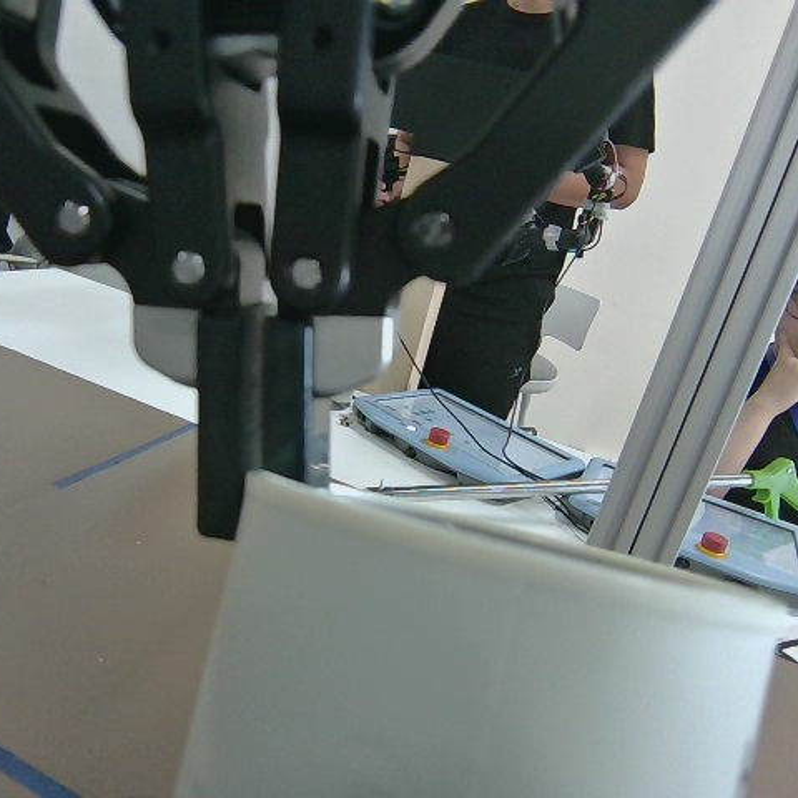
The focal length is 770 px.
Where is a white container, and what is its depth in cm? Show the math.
Location: (399, 652)
Edge pixels: (215, 634), (754, 745)
Size in pixels = sqrt((754 - 215)**2 + (745 - 634)**2) = 550 px
True size ~ 7.0 cm
Depth = focal length * true size / size in pixels = 770 * 7.0 / 550 = 9.8 cm
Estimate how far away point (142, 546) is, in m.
0.526
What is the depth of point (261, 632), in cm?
10.0
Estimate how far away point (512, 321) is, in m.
1.569
